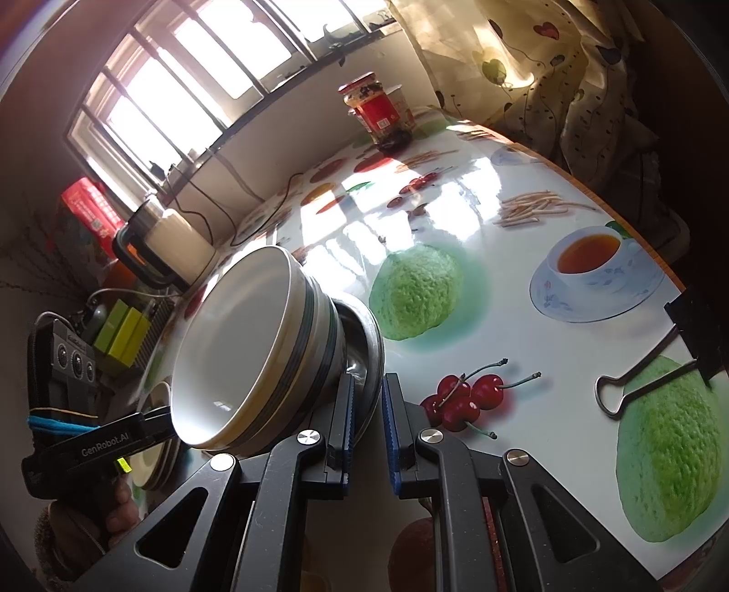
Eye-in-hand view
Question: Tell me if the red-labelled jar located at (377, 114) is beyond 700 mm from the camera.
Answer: no

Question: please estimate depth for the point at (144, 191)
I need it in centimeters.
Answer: 65.9 cm

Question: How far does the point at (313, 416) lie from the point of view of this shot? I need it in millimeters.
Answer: 90 mm

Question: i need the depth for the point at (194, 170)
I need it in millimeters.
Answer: 584 mm

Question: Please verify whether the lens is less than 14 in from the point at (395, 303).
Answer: yes

